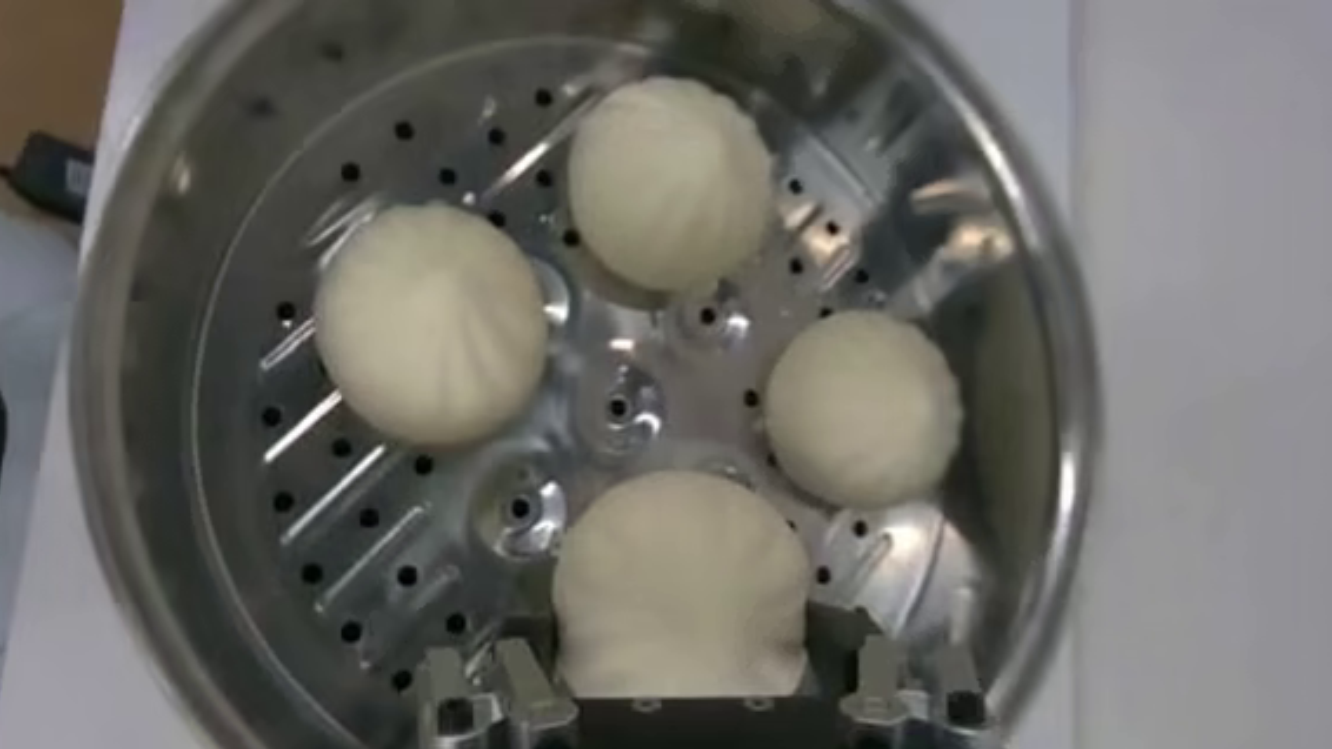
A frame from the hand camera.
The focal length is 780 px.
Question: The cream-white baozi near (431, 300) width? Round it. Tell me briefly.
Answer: Around 7 cm, I'd say.

